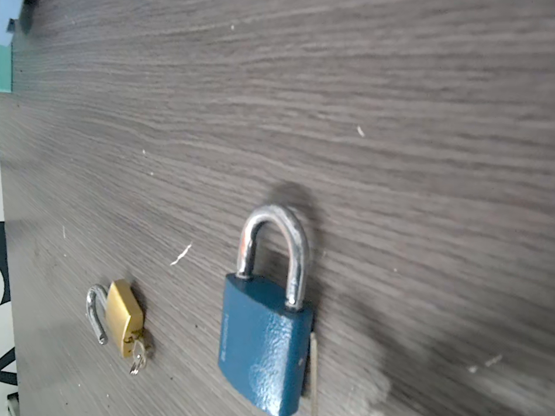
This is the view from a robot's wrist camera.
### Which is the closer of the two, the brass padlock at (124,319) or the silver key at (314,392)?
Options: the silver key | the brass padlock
the silver key

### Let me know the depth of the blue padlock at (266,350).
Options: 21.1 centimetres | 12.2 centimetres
12.2 centimetres

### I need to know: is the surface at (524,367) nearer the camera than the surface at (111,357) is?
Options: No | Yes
Yes

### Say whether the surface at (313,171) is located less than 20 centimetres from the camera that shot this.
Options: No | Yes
Yes

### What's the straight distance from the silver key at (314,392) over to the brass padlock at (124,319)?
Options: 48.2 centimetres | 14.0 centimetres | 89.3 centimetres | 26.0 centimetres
14.0 centimetres

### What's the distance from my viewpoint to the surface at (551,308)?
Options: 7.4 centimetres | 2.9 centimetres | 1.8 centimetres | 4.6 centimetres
7.4 centimetres

